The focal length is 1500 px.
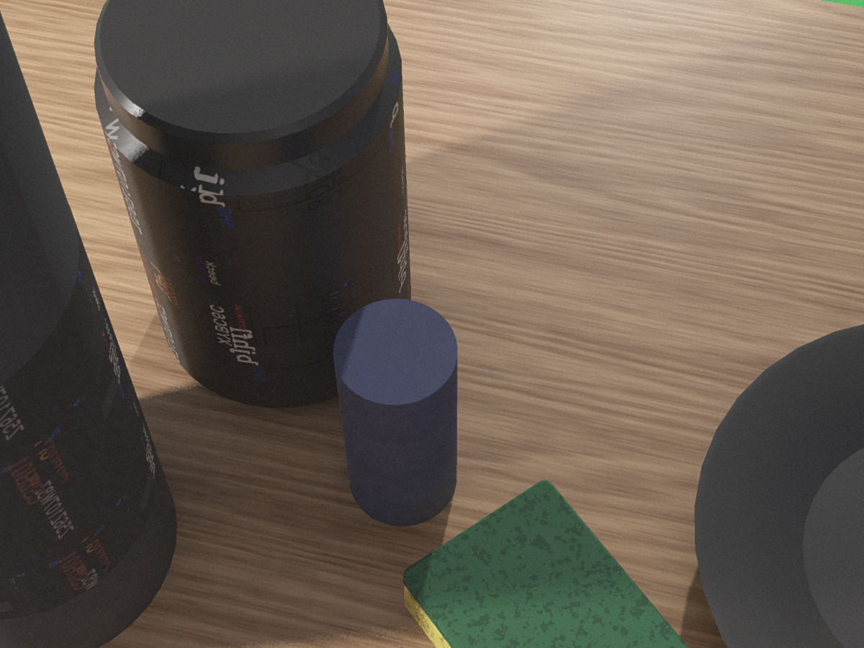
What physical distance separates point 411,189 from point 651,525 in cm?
16.1

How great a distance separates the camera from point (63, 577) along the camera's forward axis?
0.43m

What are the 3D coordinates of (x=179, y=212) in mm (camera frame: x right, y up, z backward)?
(-72, 32, -427)

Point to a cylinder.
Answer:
[399, 410]

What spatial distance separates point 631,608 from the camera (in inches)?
17.86

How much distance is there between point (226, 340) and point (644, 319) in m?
0.15

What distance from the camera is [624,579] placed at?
45.9 centimetres

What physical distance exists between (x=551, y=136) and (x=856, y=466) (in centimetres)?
17.5

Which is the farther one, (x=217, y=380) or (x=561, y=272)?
(x=561, y=272)

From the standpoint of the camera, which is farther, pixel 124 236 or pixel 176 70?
pixel 124 236

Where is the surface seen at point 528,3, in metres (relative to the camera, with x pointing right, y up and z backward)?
(0.040, 0.133, -0.624)

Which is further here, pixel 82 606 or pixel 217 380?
pixel 217 380

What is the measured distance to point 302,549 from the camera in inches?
19.38

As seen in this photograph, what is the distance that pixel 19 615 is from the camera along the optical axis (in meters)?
0.44

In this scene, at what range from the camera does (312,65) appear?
41.3cm

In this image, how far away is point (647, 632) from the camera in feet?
1.48

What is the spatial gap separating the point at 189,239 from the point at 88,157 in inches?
6.42

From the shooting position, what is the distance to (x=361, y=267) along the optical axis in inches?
18.30
